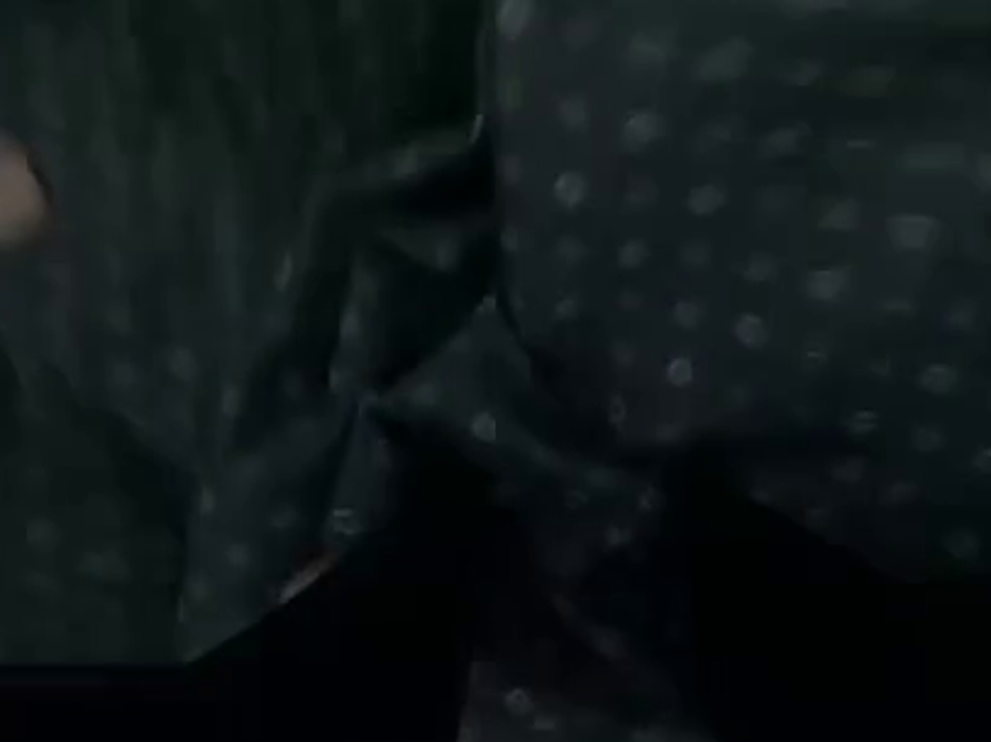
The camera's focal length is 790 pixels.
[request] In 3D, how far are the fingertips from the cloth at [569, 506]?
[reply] 0.8 centimetres
